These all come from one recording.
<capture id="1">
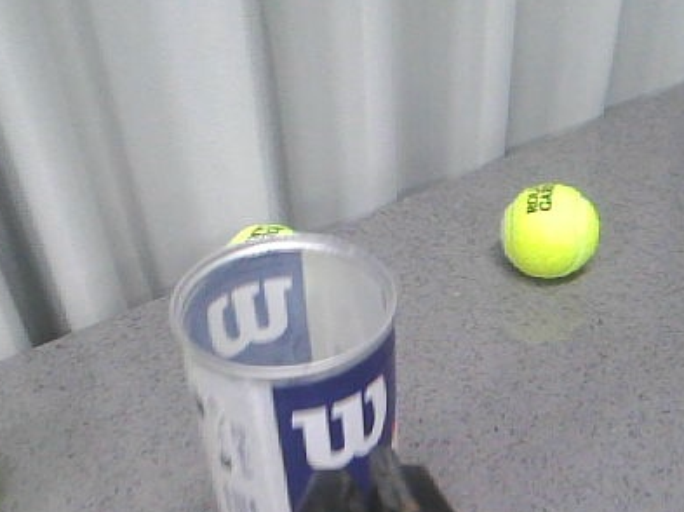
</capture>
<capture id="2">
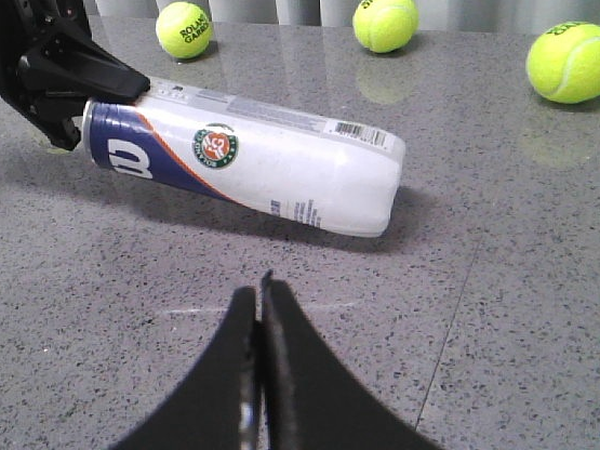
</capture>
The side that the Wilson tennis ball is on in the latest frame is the left.
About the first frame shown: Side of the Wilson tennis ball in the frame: right.
